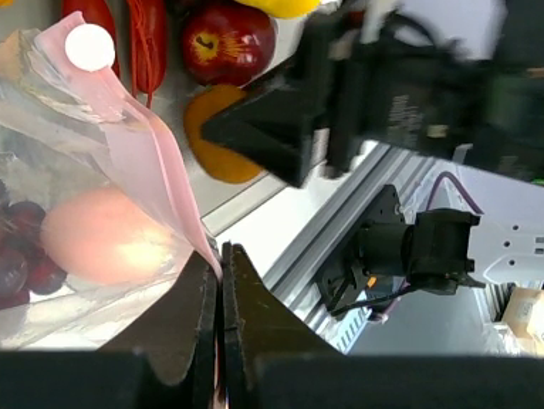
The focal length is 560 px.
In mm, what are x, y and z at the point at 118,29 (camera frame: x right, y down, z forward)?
(-115, -131, 401)

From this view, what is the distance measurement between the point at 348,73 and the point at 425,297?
610 millimetres

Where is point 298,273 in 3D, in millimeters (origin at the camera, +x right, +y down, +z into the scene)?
(28, 73, 597)

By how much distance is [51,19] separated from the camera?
0.373m

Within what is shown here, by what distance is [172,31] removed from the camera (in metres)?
0.446

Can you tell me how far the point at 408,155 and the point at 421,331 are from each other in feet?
0.831

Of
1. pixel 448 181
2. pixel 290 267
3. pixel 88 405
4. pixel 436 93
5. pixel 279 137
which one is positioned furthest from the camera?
pixel 448 181

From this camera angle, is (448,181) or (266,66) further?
(448,181)

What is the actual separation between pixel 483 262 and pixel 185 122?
0.332 meters

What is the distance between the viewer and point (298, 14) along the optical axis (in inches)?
17.13

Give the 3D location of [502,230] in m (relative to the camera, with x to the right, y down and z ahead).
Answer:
(0.223, 0.025, 0.557)

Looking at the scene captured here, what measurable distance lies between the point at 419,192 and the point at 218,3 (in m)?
0.491

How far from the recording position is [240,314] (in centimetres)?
9.3

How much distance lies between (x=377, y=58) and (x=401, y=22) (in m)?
0.031

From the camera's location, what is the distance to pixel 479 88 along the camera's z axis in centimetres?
27.4

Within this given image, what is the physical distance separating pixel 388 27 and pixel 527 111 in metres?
0.099

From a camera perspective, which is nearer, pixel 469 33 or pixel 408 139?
pixel 408 139

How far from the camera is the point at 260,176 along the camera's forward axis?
424mm

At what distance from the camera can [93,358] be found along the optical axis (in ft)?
0.107

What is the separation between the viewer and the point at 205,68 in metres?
0.431

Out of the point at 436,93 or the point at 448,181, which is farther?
the point at 448,181

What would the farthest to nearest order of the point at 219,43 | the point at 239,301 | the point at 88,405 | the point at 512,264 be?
the point at 512,264
the point at 219,43
the point at 239,301
the point at 88,405

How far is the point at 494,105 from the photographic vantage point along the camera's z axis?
24.1 centimetres
